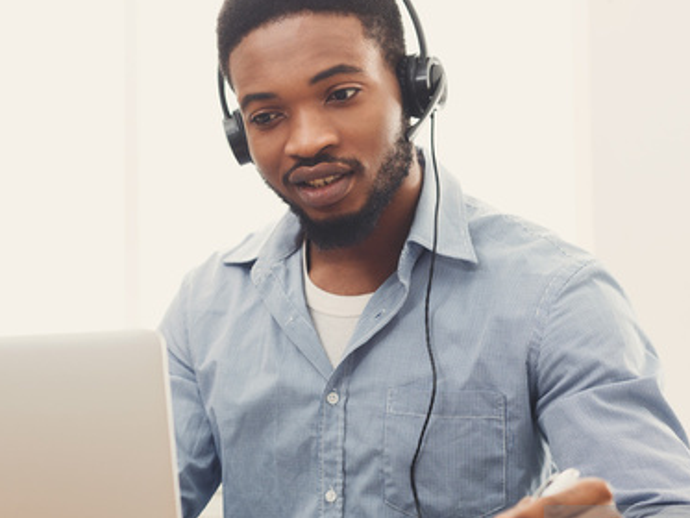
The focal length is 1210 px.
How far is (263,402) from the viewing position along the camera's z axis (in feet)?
5.02

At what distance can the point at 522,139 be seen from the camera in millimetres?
2530

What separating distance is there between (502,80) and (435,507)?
1307 mm

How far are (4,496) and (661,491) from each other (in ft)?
2.16

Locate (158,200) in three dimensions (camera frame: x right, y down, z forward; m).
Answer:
(-0.43, -0.14, 2.79)

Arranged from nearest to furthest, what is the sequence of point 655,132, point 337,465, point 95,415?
point 95,415
point 337,465
point 655,132

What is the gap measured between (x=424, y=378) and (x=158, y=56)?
1.59 metres

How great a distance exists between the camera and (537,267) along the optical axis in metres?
1.50

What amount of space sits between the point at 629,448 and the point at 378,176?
0.50 m

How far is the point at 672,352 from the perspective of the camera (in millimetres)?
2202

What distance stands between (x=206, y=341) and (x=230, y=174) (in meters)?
1.14

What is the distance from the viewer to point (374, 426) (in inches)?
58.0

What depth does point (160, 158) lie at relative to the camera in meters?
2.80

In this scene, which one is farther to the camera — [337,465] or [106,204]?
[106,204]

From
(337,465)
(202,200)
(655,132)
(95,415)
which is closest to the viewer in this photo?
(95,415)

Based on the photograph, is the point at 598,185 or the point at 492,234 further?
the point at 598,185

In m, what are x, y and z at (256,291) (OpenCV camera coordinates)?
(-0.12, 0.04, 1.64)

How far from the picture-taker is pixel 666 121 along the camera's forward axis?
222 cm

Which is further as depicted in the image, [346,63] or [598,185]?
[598,185]

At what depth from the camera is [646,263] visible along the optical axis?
7.29 ft

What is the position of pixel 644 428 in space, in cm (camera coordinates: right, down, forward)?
(31, 18, 128)

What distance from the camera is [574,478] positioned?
3.07ft

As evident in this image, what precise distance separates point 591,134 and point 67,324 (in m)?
1.28
